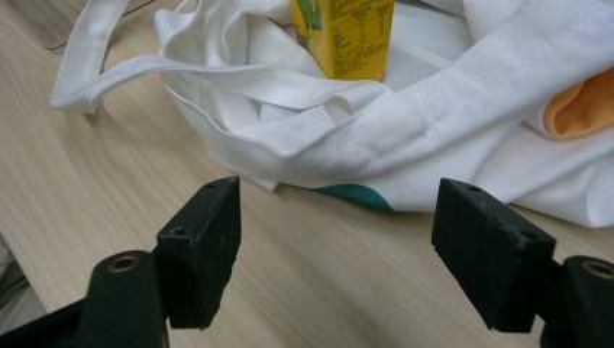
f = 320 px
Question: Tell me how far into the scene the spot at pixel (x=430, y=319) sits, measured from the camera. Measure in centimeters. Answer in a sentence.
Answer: I'd estimate 14.4 centimetres.

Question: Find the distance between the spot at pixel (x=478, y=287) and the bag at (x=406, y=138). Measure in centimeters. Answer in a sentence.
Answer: They're about 8.6 centimetres apart.

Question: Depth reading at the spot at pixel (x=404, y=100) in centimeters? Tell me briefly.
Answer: Around 15.1 centimetres.

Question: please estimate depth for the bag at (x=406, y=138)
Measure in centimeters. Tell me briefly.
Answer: Depth: 15.1 centimetres.

